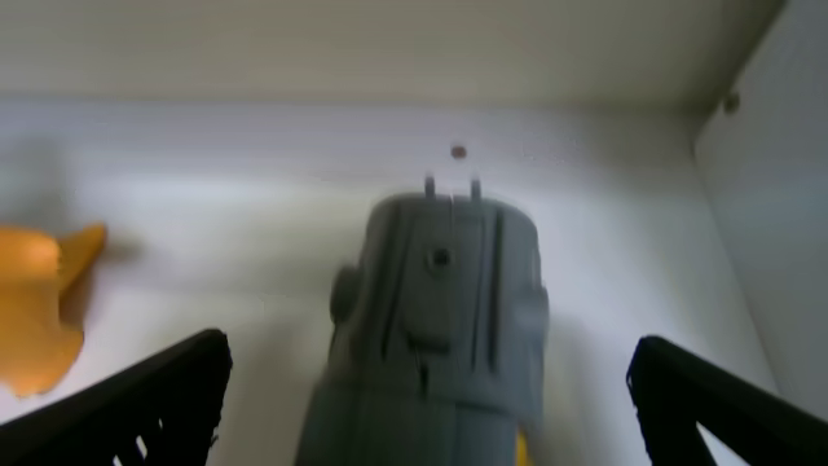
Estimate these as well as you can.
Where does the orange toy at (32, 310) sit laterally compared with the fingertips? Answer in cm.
Close to 12.4 centimetres left.
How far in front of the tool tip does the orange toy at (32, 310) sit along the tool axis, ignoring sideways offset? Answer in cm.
Looks like 3.2 centimetres.
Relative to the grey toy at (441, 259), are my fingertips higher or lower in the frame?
The fingertips are lower in the frame.
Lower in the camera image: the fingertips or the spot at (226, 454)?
In the camera image, the spot at (226, 454) appears lower than the fingertips.
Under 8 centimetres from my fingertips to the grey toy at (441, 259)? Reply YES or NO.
YES
